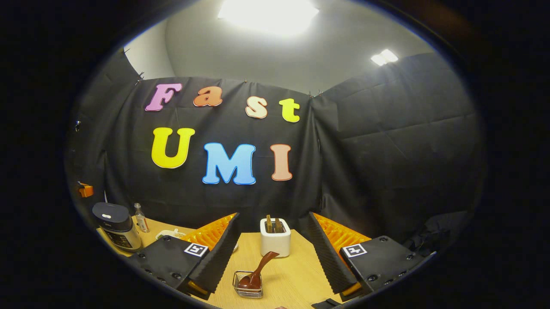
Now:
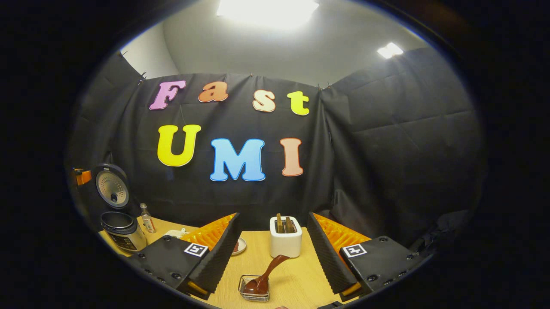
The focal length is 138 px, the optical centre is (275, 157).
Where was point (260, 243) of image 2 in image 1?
[251, 242]
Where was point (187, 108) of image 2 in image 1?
[182, 111]
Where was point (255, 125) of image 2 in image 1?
[247, 130]
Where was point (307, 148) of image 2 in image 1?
[296, 154]
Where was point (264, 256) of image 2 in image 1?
[254, 254]
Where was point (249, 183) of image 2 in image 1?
[240, 186]
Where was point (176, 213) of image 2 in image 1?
[169, 214]
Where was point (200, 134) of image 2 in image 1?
[193, 137]
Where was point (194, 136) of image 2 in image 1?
[188, 139]
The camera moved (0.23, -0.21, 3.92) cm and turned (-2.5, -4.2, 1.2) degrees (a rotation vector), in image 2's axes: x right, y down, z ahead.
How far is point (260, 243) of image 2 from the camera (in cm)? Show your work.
Same point in image 1: (251, 242)
Lens distortion: too large to triangulate
Estimated depth ≈ 55.3 cm
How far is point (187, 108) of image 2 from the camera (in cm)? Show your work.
Same point in image 1: (182, 111)
Lens distortion: too large to triangulate
Estimated depth ≈ 78.2 cm
